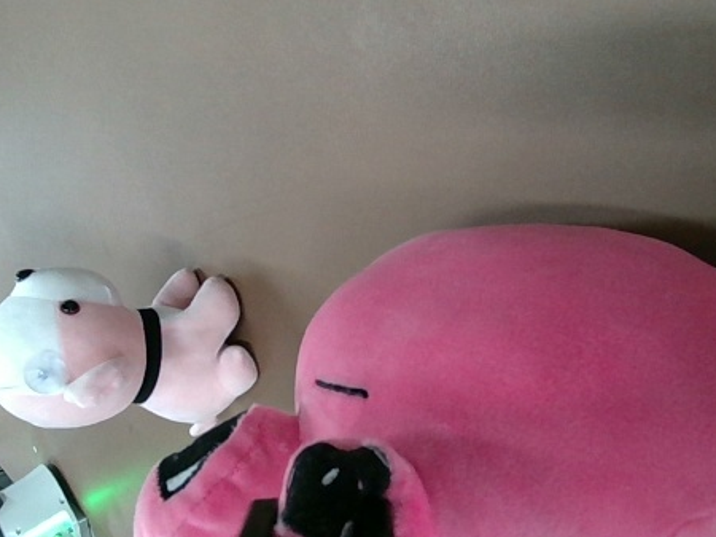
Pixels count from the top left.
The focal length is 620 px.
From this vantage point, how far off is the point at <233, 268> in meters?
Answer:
About 0.476 m
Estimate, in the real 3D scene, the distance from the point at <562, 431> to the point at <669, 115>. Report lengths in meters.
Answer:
About 0.133 m
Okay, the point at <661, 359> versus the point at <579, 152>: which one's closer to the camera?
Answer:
The point at <661, 359>
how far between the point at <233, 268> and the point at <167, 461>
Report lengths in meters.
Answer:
About 0.297 m
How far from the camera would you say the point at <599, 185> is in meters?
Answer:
About 0.258 m
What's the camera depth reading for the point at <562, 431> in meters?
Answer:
About 0.170 m
